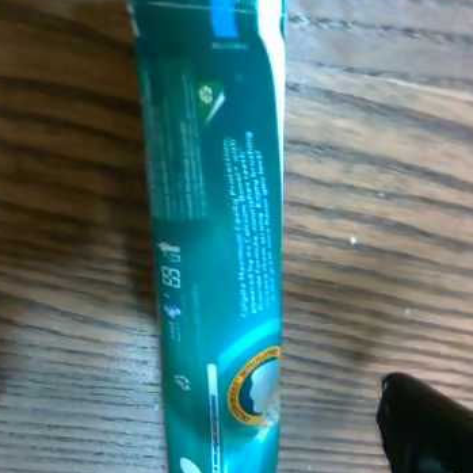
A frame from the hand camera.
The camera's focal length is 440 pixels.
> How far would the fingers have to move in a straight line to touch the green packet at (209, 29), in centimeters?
~7.1cm.
